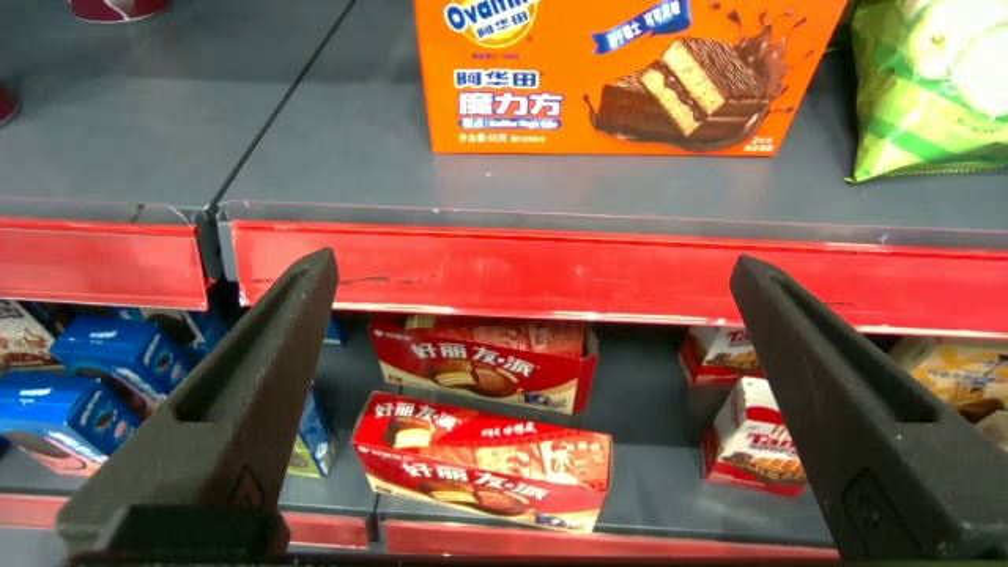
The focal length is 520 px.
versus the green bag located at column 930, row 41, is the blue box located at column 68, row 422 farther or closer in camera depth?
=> farther
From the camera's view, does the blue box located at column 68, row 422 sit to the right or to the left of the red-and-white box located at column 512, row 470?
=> left
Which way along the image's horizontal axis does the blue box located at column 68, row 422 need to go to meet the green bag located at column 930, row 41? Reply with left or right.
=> right
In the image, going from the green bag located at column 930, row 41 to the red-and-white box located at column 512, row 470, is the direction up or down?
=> down
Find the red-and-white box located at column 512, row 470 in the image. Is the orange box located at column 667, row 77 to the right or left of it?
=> right
